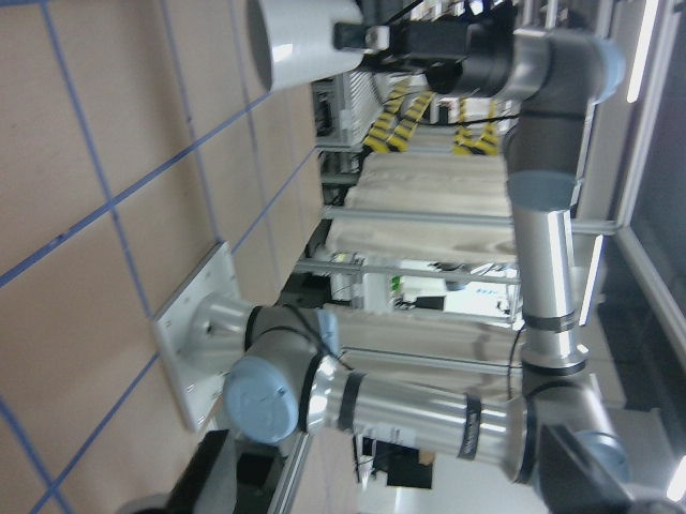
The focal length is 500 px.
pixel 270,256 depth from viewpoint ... 1215 millimeters
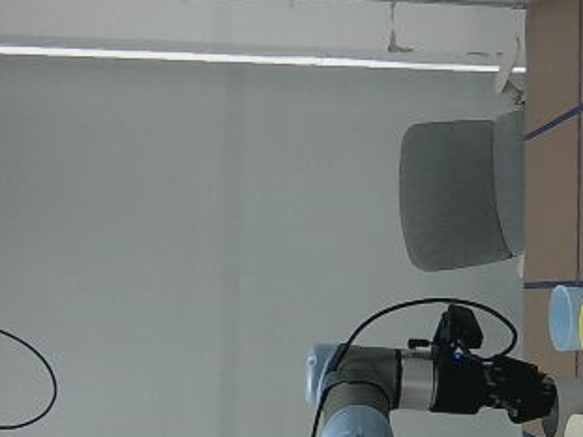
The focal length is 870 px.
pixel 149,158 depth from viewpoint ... 2679 millimeters
